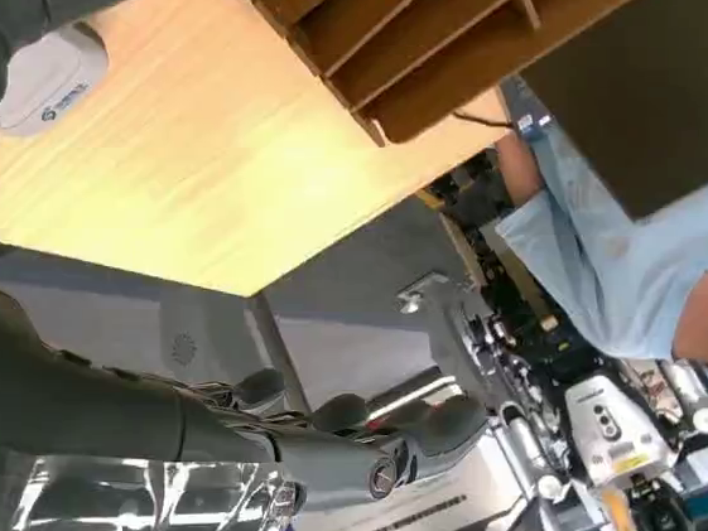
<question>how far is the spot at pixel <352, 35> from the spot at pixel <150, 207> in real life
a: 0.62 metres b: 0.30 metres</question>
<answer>b</answer>
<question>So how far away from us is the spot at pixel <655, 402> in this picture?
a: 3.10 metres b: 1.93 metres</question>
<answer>b</answer>
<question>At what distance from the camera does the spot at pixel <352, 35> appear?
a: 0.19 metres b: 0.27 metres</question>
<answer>b</answer>
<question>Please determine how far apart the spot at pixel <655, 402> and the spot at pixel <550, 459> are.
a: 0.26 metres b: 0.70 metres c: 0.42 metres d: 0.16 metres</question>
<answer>c</answer>
